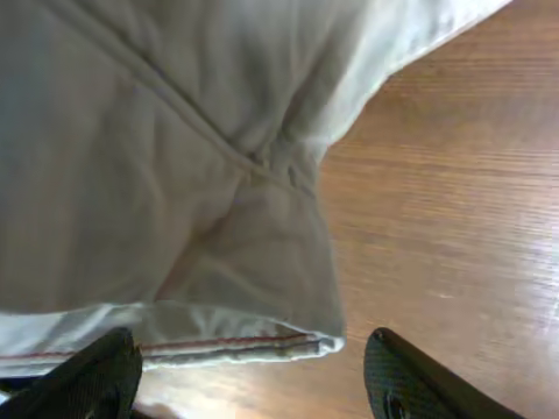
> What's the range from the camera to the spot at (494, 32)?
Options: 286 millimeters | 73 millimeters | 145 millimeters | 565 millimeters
145 millimeters
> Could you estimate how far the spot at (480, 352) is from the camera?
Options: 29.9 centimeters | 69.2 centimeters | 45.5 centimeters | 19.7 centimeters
19.7 centimeters
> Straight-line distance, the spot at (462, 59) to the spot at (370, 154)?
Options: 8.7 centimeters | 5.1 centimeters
5.1 centimeters
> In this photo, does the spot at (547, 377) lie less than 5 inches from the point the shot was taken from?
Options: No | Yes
No
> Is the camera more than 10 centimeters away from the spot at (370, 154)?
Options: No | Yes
Yes
